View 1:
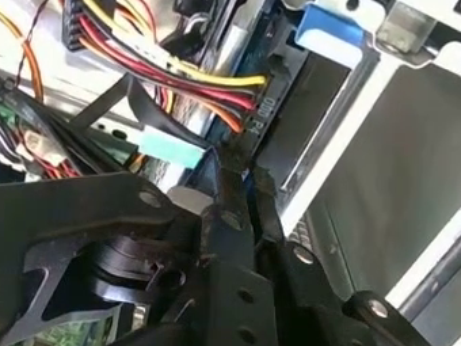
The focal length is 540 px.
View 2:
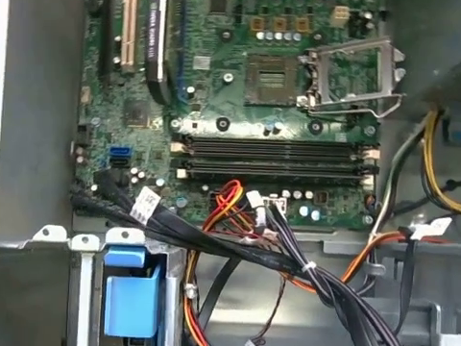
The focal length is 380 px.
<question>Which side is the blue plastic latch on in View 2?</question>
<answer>Left.</answer>
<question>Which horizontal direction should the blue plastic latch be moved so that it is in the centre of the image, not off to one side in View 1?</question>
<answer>Left.</answer>
